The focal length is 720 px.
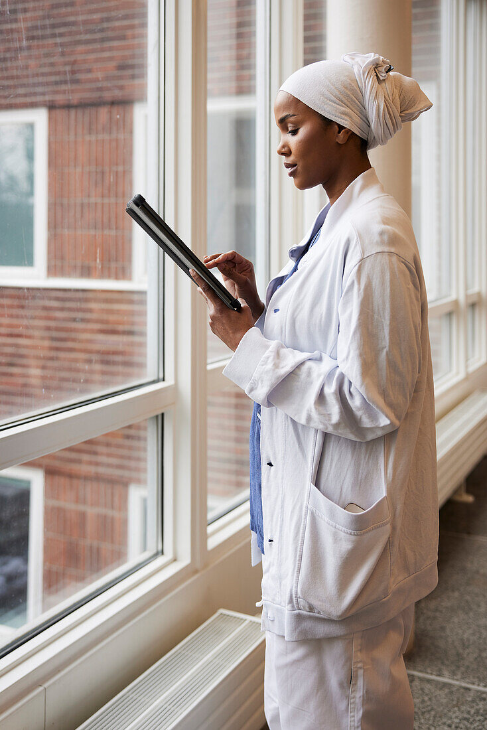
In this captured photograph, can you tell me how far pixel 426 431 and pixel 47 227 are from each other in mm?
1031

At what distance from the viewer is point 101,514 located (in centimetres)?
201

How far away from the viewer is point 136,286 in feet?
6.97

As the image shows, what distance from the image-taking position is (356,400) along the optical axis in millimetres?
1215

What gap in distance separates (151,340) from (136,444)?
32 centimetres

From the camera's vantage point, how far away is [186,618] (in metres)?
2.19

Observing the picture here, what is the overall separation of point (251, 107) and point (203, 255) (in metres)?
0.92

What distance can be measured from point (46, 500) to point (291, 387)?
84cm

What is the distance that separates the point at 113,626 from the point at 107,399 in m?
0.59

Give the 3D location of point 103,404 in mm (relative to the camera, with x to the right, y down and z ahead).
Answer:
(-376, 106, 1925)

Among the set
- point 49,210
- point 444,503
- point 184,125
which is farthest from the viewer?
point 444,503

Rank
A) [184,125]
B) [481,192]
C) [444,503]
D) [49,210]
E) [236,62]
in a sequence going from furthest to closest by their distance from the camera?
[481,192] > [444,503] > [236,62] > [184,125] > [49,210]

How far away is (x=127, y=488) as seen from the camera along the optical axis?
2109 millimetres

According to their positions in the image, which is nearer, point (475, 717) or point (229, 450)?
point (475, 717)

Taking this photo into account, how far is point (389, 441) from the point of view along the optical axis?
4.28ft

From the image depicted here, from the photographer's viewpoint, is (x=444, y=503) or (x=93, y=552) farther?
(x=444, y=503)

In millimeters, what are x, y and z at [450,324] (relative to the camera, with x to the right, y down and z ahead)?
(1502, -292, 5227)

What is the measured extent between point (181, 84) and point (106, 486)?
1197 millimetres

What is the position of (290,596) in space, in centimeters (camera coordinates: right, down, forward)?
(9, 43, 133)

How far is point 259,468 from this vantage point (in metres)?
1.48

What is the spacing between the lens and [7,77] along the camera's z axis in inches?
63.7

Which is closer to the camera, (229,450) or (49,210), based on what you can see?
(49,210)

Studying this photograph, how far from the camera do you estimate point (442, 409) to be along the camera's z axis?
4.71 m
